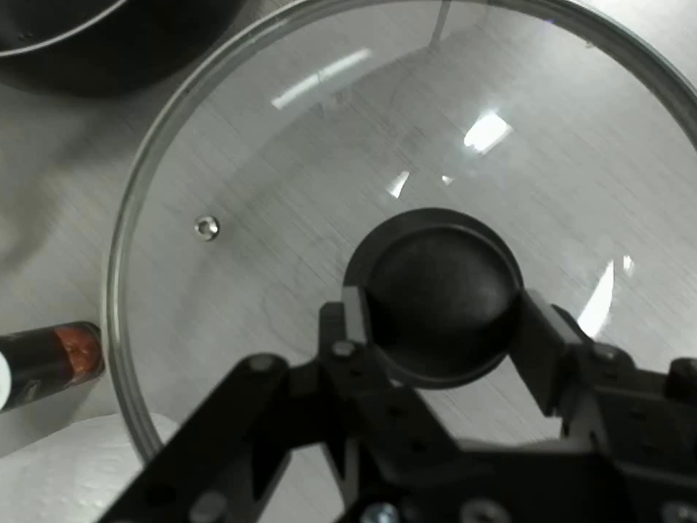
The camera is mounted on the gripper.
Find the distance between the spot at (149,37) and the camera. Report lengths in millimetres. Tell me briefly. The spot at (149,37) sits 288 mm from the camera.
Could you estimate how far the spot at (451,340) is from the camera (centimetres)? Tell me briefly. Along the camera's viewing axis, the spot at (451,340) is 15.6 cm out.
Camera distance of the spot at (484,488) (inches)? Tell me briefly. The camera sees the spot at (484,488) at a depth of 3.0 in.
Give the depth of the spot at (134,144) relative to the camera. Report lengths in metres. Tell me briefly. Relative to the camera, the spot at (134,144) sits at a depth of 0.359 m.
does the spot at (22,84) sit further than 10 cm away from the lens Yes
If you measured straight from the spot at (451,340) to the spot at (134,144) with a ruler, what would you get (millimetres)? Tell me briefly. The Euclidean distance from the spot at (451,340) to the spot at (134,144) measures 287 mm.
